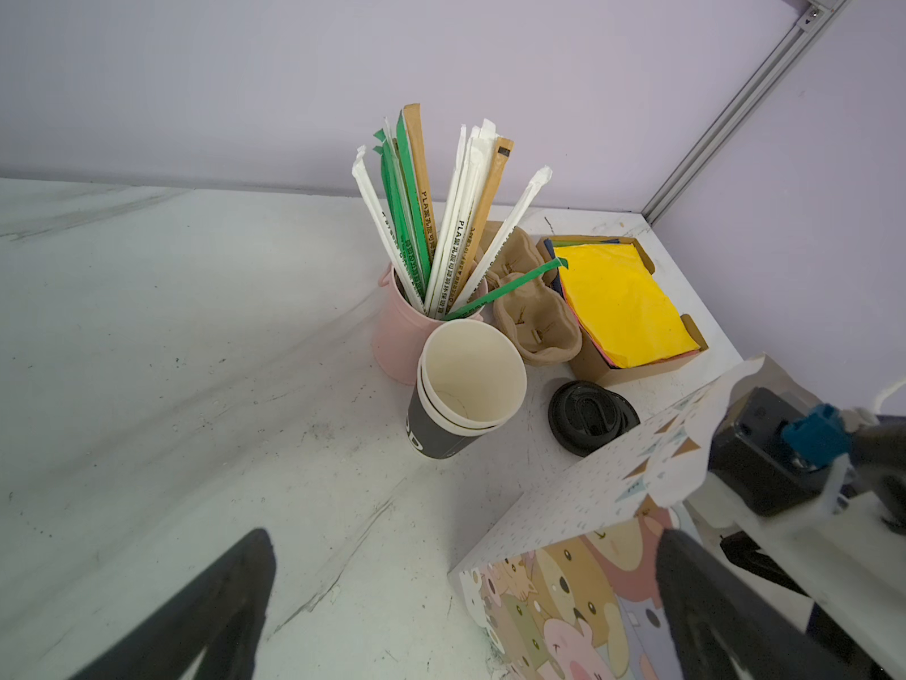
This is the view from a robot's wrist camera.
Input: If the gripper moves 70 centimeters in the direction it points, is it still short of the black lid, or not?
Output: no
Input: In gripper-forward terms, how far away is the cardboard box near (592,369) from the tips?
Output: 35.0 centimeters
Input: How far do I shift left or right to line up with the cardboard box near (592,369)?
Output: 15.2 centimeters right
Input: What lateral correction lines the TCP up with the black lid?
Output: 14.1 centimeters right
